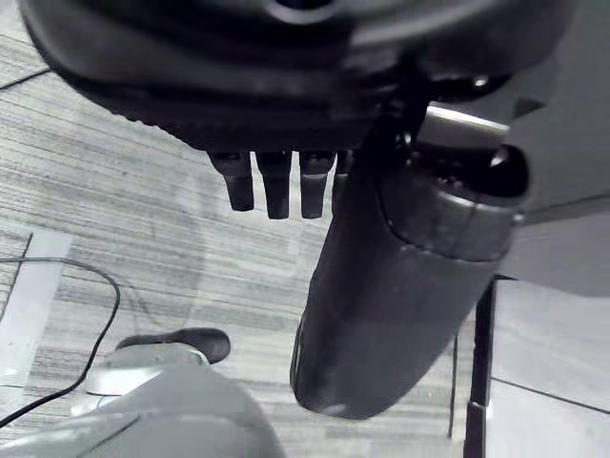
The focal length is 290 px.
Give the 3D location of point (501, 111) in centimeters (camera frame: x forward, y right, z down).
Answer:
(4.9, 3.1, -2.2)

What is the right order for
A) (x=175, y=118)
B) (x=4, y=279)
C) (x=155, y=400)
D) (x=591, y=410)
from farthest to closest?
(x=591, y=410), (x=4, y=279), (x=155, y=400), (x=175, y=118)

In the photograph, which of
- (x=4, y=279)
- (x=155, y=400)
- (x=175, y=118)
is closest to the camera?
(x=175, y=118)

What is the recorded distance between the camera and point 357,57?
4.9 cm

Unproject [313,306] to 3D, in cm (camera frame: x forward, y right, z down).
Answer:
(6.8, -0.1, 1.6)

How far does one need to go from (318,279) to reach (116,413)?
0.240 metres

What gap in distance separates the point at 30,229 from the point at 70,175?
0.378 feet

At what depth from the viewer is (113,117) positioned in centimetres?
55.9

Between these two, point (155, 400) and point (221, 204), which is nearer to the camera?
point (155, 400)

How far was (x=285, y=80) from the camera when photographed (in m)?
0.052

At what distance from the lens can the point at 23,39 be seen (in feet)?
1.670

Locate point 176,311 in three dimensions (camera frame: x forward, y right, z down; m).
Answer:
(0.566, -0.278, 0.139)

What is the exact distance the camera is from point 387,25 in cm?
4.5

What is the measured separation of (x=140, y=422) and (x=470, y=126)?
0.851 ft

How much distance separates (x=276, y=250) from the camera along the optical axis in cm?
64.4

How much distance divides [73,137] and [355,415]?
69.1 cm

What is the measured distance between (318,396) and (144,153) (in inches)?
25.43

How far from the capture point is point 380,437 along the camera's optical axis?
2.250 feet

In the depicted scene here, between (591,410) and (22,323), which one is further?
(591,410)

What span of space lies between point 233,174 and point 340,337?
9.8 cm

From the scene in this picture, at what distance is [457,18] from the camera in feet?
0.140

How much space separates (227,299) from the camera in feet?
1.965
